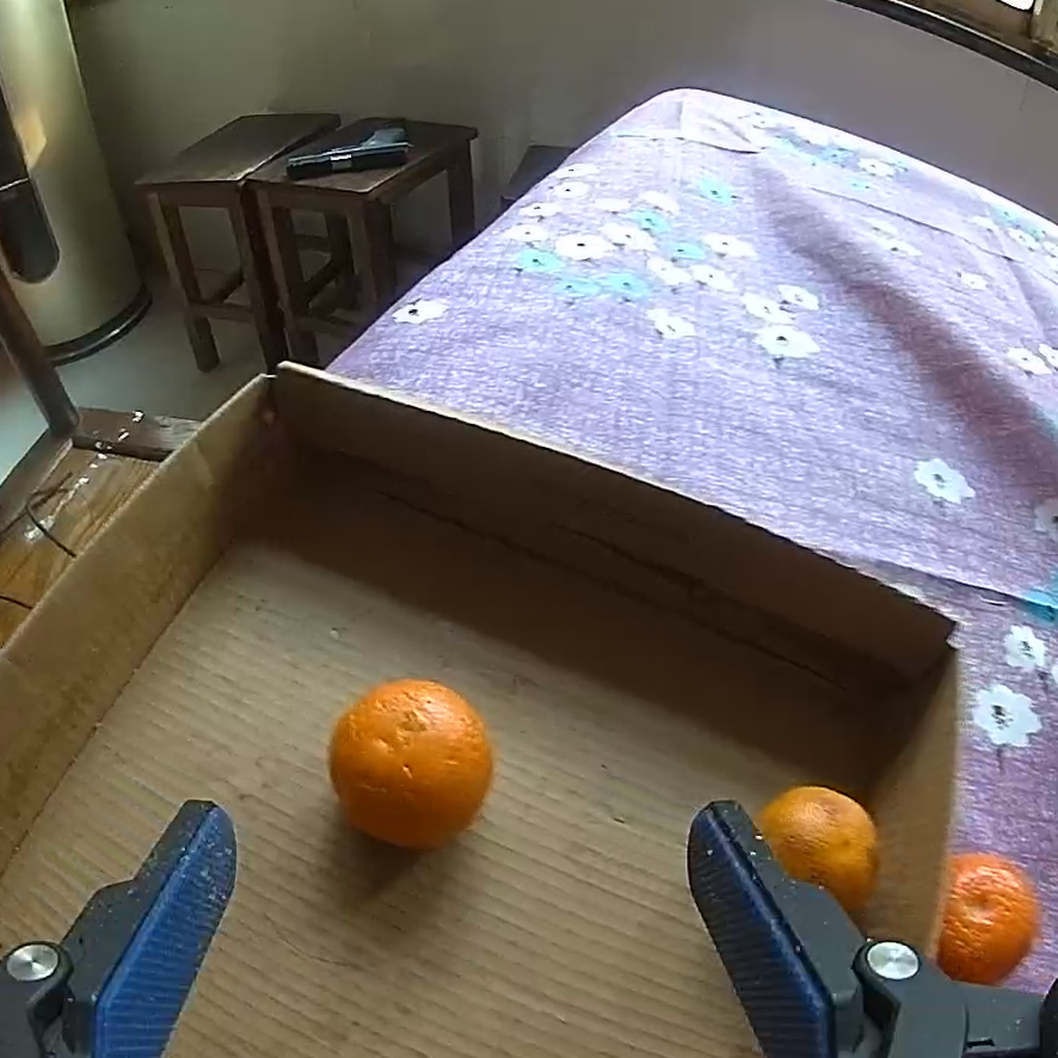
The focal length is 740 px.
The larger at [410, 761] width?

3.4 centimeters

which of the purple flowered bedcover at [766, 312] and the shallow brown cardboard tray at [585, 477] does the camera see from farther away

the purple flowered bedcover

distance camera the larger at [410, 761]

14.5 centimeters

